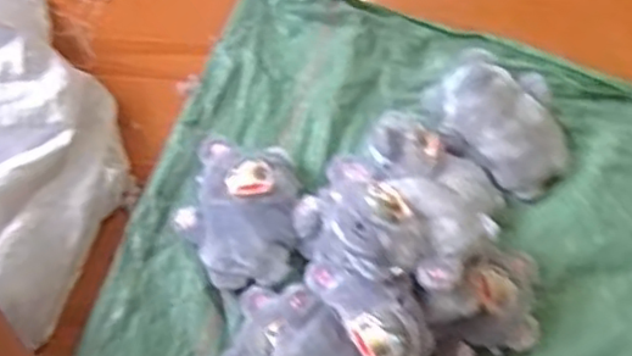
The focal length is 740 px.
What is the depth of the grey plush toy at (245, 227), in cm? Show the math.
Endpoints: (223, 141), (224, 296)
Real size ≈ 19.6 cm
Size in the image = √((224 - 223)² + (296 - 141)²) = 155 px
Distance = focal length · real size / size in the image = 740 · 19.6 / 155 = 93.6 cm
